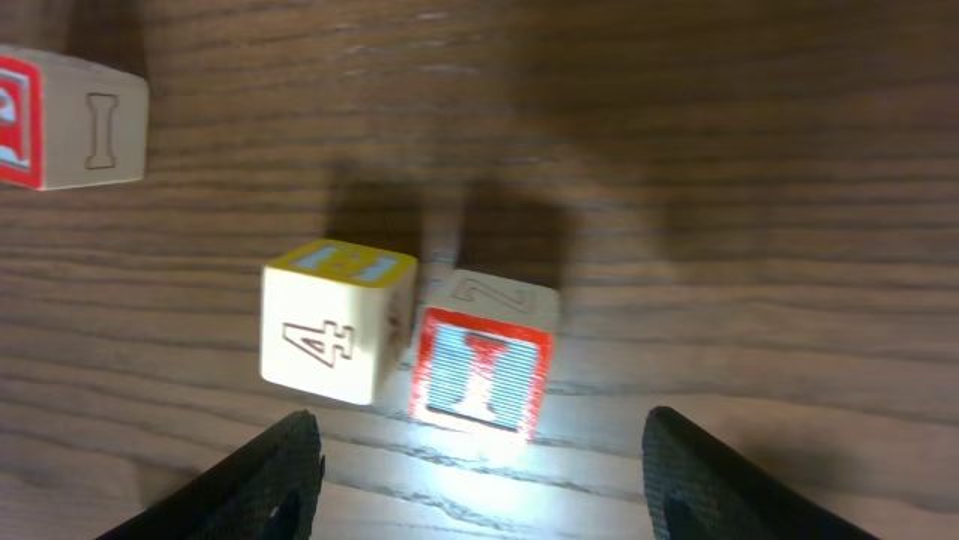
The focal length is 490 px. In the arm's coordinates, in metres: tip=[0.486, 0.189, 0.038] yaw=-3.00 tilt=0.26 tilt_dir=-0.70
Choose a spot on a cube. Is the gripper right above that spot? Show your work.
Cube: at (337, 285)
Where the gripper would land: (487, 404)
Gap right in the image ≈ -0.035 m
Gap up in the image ≈ 0.026 m
Image right, in the arm's axes = (cos(yaw), sin(yaw)) = (cos(-3.00), sin(-3.00)) = (-0.990, -0.141)
Image up, in the arm's axes = (-sin(yaw), cos(yaw)) = (0.141, -0.990)
Move = gap right × image right + gap up × image up = -0.035 × (-0.990, -0.141) + 0.026 × (0.141, -0.990) = (0.038, -0.021) m
Target = tip + move = (0.486, 0.189) + (0.038, -0.021) = (0.524, 0.168) m
Distance to move = √(0.038² + (-0.021)²) = 0.043 m
Lined up (within 0.02 m)? 0.043 ≥ 0.02, so no
